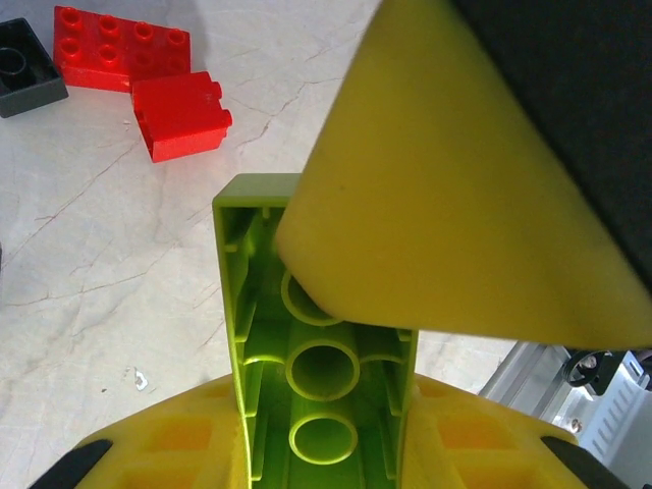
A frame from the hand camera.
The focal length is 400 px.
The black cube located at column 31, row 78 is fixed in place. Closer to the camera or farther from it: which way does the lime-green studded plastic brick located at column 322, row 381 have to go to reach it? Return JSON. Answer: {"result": "farther"}
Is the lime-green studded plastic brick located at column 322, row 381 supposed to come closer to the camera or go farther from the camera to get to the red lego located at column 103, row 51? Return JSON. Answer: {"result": "farther"}
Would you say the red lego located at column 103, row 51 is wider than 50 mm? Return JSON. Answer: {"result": false}
